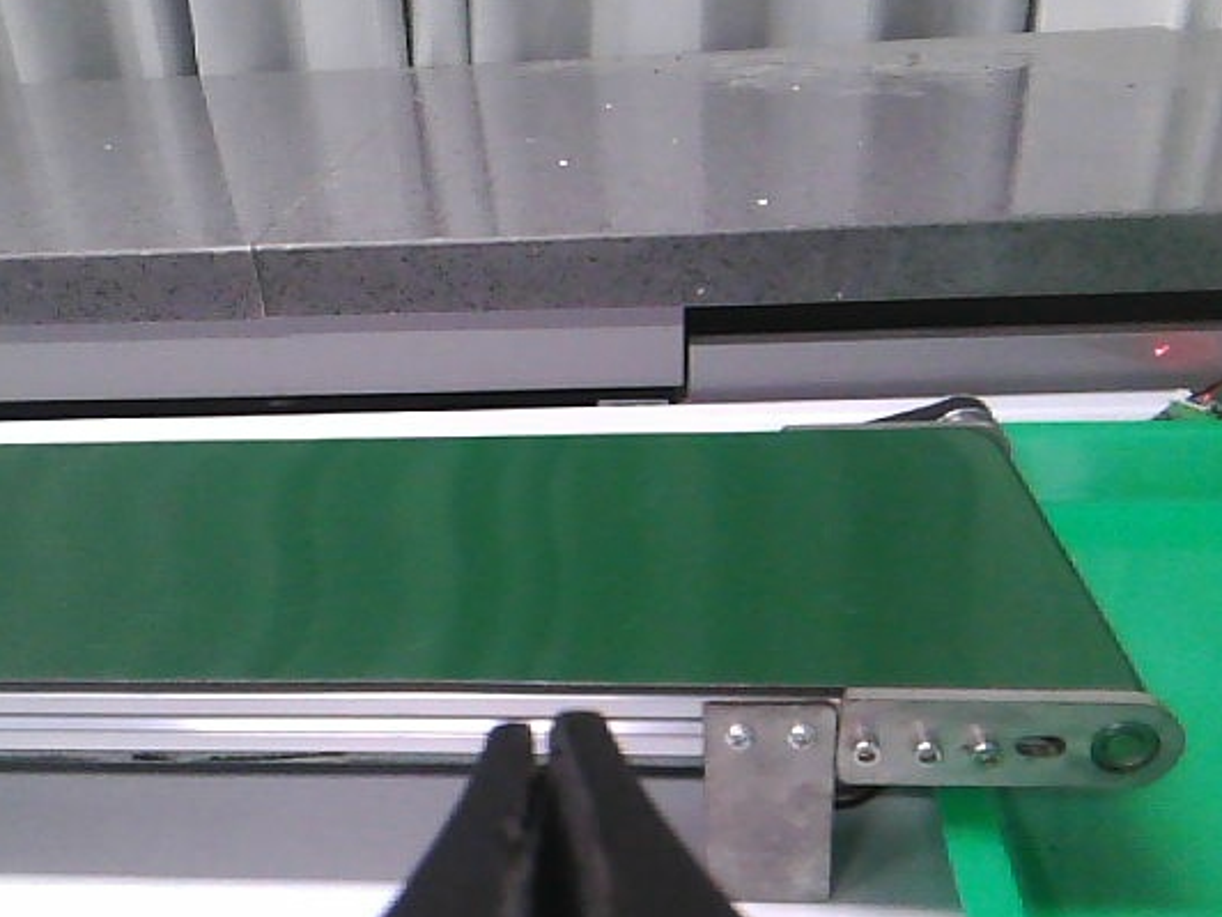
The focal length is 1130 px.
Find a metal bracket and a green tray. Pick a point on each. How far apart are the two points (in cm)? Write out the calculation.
Metal bracket: at (775, 787), depth ≈ 29.9 cm
Green tray: at (1140, 890), depth ≈ 30.9 cm
Difference across the image ≈ 10.5 cm
Depth difference = 30.9 - 29.9 = 1.0 cm
Straight-line distance = sqrt(difference across the image^2 + depth difference^2) = sqrt(10.5^2 + 1.0^2) = 10.5 cm
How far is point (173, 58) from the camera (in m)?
1.147
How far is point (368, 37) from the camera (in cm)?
110.5
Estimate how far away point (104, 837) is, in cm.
36.0
